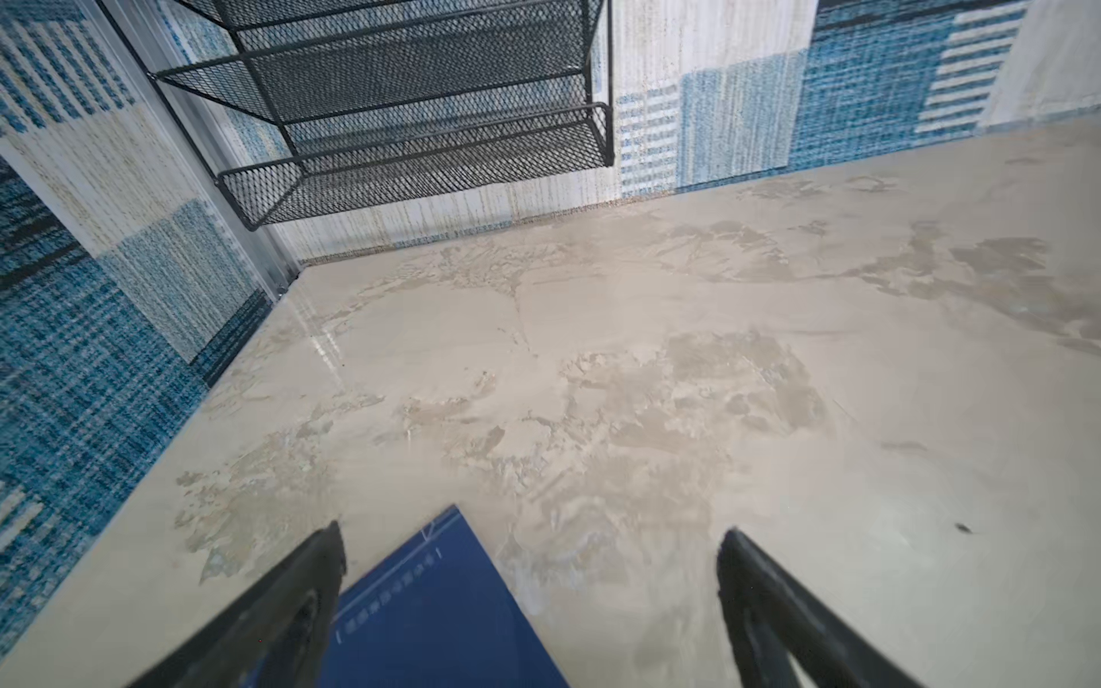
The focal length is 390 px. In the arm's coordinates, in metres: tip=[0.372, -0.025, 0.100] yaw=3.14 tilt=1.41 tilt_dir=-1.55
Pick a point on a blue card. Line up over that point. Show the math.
Blue card: pixel (429, 608)
Going straight down, the gripper lands at: (561, 661)
Gap right in the image ≈ -0.053 m
Gap up in the image ≈ 0.020 m
Image right, in the arm's axes = (cos(yaw), sin(yaw)) = (cos(3.14), sin(3.14)) = (-1.000, 0.002)
Image up, in the arm's axes = (-sin(yaw), cos(yaw)) = (-0.002, -1.000)
Move = gap right * image right + gap up * image up = -0.053 * (-1.000, 0.002) + 0.020 * (-0.002, -1.000) = (0.053, -0.020) m
Target = tip + move = (0.372, -0.025) + (0.053, -0.020) = (0.425, -0.045) m
Distance to move = sqrt(0.053^2 + (-0.020)^2) = 0.057 m
Lined up already (within 0.02 m)? 0.057 >= 0.02, so no
